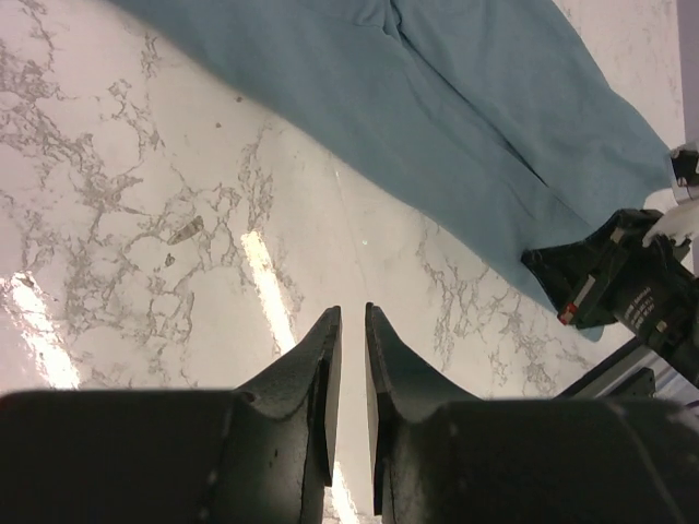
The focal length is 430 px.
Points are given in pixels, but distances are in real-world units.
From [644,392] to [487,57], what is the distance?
0.473m

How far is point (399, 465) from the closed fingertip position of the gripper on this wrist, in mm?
95

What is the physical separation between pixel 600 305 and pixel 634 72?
33.2 centimetres

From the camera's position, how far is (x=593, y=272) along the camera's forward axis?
1.075 feet

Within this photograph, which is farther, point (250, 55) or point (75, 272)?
point (250, 55)

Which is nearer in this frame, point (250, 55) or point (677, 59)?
point (250, 55)

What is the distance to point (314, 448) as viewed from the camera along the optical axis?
0.234 feet

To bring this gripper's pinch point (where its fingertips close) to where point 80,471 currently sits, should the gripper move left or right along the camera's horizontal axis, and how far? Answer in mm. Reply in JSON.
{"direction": "left", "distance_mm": 18}

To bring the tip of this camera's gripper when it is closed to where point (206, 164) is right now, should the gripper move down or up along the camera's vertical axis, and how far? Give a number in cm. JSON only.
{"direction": "up", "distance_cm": 8.3}

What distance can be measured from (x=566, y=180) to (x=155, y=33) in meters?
0.390

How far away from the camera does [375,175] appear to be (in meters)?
0.336

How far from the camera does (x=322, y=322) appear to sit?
0.129 m

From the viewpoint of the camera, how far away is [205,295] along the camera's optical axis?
0.283 metres

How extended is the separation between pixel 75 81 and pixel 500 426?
0.288 m

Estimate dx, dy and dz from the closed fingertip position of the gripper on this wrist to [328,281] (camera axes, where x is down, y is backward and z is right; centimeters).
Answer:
(-0.6, -17.6, -1.9)

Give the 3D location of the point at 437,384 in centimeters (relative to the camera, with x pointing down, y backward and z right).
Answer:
(2.3, -8.2, 1.6)

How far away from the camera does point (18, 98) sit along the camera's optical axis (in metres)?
0.225

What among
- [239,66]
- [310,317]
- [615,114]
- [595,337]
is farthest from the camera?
[595,337]

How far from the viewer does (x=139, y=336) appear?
0.266 meters

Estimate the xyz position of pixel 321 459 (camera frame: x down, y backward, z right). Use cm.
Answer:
(3.9, -8.5, -0.7)

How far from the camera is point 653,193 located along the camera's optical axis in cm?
51.6

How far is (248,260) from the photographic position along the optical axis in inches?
11.59

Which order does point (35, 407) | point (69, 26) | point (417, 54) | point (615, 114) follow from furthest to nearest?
point (615, 114) > point (417, 54) > point (69, 26) > point (35, 407)

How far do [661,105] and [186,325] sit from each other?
597 mm

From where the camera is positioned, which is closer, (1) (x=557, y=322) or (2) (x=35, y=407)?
(2) (x=35, y=407)

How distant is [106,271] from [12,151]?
7.8 cm

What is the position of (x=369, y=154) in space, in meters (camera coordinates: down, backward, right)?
(-0.085, -0.331, 0.011)
